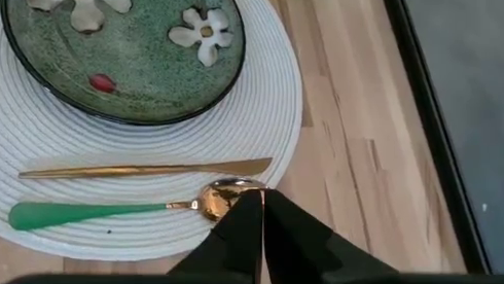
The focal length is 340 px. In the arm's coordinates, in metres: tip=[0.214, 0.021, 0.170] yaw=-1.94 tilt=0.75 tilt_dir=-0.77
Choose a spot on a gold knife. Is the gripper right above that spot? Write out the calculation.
Gold knife: at (144, 171)
Going straight down, the gripper lands at: (168, 238)
Offset right in the image ≈ -0.024 m
Offset up in the image ≈ 0.054 m
Image right, in the arm's axes = (cos(yaw), sin(yaw)) = (cos(-1.94), sin(-1.94)) = (-0.361, -0.933)
Image up, in the arm's axes = (-sin(yaw), cos(yaw)) = (0.933, -0.361)
Move = offset right · image right + offset up · image up = -0.024 · (-0.361, -0.933) + 0.054 · (0.933, -0.361) = (0.059, 0.003) m
Target = tip + move = (0.214, 0.021) + (0.059, 0.003) = (0.273, 0.024) m
Distance to move = √(0.059² + 0.003²) = 0.059 m
Lined up (within 0.02 m)? 0.059 ≥ 0.02, so no
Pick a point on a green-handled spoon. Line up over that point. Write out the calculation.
Green-handled spoon: at (120, 209)
Going straight down, the gripper lands at: (168, 238)
Offset right in the image ≈ -0.040 m
Offset up in the image ≈ 0.021 m
Image right, in the arm's axes = (cos(yaw), sin(yaw)) = (cos(-1.94), sin(-1.94)) = (-0.361, -0.933)
Image up, in the arm's axes = (-sin(yaw), cos(yaw)) = (0.933, -0.361)
Move = offset right · image right + offset up · image up = -0.040 · (-0.361, -0.933) + 0.021 · (0.933, -0.361) = (0.034, 0.030) m
Target = tip + move = (0.214, 0.021) + (0.034, 0.030) = (0.248, 0.051) m
Distance to move = √(0.034² + 0.030²) = 0.045 m
Lined up to begin with (within 0.02 m)? 0.045 ≥ 0.02, so no
